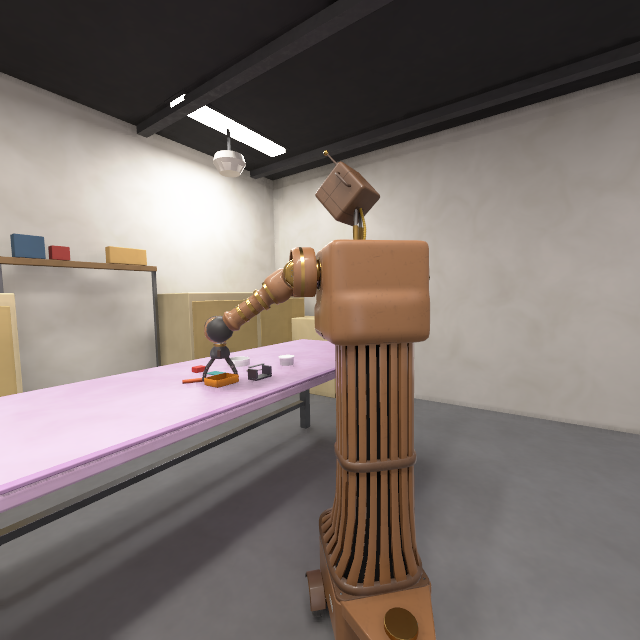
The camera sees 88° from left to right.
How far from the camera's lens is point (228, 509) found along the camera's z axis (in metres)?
1.91

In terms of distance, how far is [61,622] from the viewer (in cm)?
126.0

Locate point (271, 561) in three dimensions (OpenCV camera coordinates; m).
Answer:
(-0.225, 1.119, 1.531)

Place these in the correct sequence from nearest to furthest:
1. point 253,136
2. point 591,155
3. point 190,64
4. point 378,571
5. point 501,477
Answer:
point 378,571 → point 501,477 → point 190,64 → point 591,155 → point 253,136

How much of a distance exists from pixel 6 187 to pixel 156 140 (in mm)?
1450

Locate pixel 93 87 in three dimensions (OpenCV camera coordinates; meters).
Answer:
(-1.840, -1.888, 2.683)

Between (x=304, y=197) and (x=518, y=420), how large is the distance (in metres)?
3.69

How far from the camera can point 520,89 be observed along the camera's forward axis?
2.68 meters

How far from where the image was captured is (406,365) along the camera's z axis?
3.479 feet

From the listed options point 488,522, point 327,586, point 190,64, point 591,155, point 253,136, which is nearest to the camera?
point 327,586

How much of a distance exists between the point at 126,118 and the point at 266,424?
321.6 cm

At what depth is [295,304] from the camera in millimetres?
4295

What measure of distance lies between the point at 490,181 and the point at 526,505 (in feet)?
9.38

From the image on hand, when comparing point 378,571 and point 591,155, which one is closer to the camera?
point 378,571

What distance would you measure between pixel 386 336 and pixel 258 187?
4273mm

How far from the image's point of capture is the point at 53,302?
2778 mm

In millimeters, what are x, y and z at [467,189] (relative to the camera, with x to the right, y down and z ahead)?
(1524, -1349, 3414)

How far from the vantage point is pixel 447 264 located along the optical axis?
357.8 cm

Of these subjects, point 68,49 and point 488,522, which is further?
point 68,49

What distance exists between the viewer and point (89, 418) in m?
1.13

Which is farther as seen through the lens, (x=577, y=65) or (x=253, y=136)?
(x=253, y=136)

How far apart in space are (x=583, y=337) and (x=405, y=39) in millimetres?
2817

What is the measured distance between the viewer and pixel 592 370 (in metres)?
2.94
